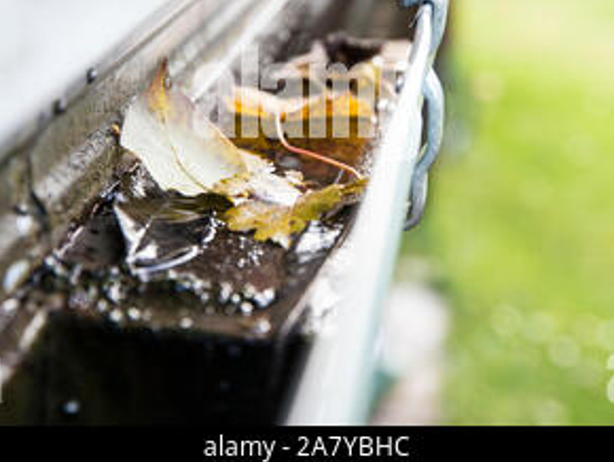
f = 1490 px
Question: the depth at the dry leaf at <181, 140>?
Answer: The dry leaf at <181, 140> sits about 54 cm away.

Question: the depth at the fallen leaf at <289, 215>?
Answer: The fallen leaf at <289, 215> sits about 53 cm away.

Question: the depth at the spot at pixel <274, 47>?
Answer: The spot at pixel <274, 47> sits about 68 cm away.

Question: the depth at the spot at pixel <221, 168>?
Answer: The spot at pixel <221, 168> sits about 55 cm away.

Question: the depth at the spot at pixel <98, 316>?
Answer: The spot at pixel <98, 316> sits about 47 cm away.

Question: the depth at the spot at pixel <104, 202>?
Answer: The spot at pixel <104, 202> sits about 52 cm away.

